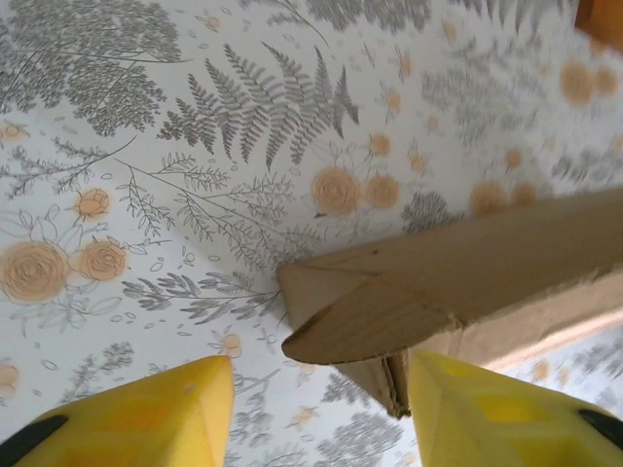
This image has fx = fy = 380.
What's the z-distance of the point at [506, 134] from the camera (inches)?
About 14.0 inches.

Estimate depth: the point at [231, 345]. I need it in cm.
It's roughly 27.3 centimetres from the lens.

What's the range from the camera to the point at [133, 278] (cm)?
About 25.9 centimetres from the camera.

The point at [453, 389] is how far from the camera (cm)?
About 7.2 centimetres from the camera.

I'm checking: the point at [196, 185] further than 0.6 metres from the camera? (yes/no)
no

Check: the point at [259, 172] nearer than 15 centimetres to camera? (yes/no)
no

